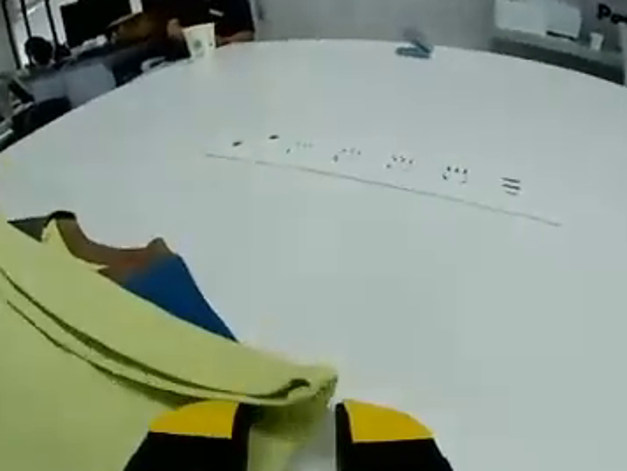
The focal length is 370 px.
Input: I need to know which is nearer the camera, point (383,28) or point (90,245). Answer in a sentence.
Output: Point (90,245) is closer.
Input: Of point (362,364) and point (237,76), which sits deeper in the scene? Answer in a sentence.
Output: Point (237,76) is the more distant one.
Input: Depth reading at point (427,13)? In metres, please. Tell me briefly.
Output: Close to 1.985 m.
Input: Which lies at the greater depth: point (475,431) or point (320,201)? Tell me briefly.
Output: Farther: point (320,201)
